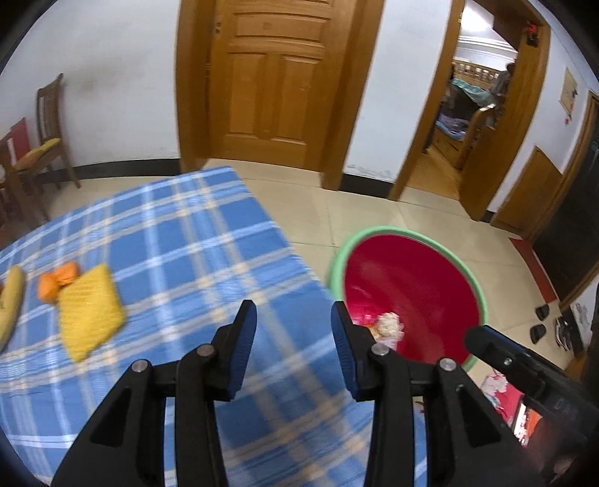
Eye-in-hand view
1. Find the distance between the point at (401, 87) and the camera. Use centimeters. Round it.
Roughly 88cm from the viewpoint.
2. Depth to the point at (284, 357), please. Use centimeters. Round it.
17cm, roughly.
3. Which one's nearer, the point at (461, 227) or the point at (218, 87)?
The point at (218, 87) is in front.
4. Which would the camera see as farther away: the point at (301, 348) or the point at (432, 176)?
The point at (432, 176) is farther.
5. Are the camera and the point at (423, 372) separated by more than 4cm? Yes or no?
Yes
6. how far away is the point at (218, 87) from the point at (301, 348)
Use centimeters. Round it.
Roughly 148cm in a straight line.
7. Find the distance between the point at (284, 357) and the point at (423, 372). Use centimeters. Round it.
The distance is about 12cm.
